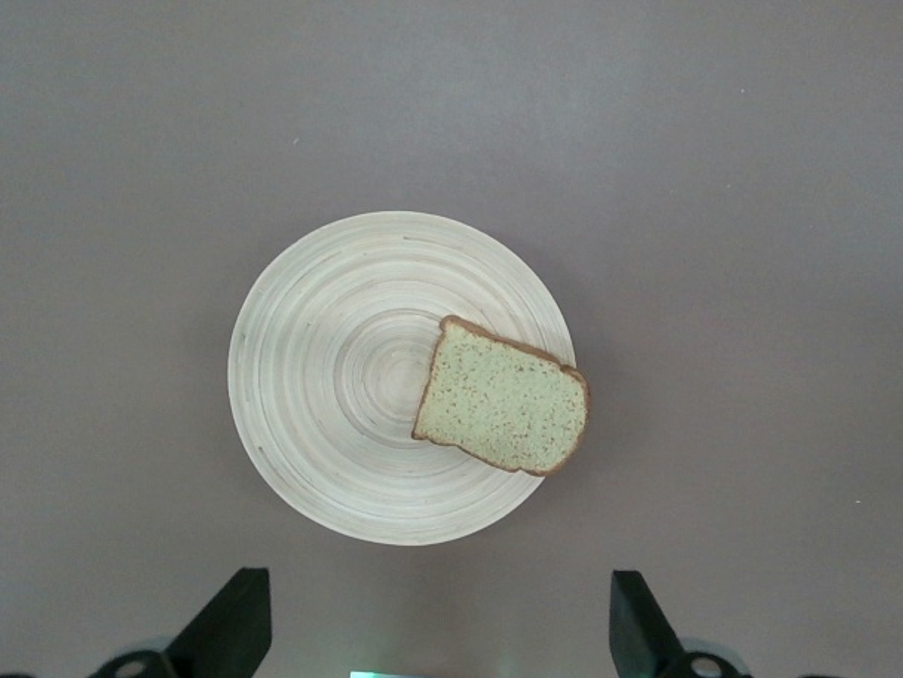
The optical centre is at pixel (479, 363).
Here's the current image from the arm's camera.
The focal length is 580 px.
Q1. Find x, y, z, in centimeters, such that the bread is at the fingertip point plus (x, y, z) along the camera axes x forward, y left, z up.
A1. (32.7, -3.0, 2.9)

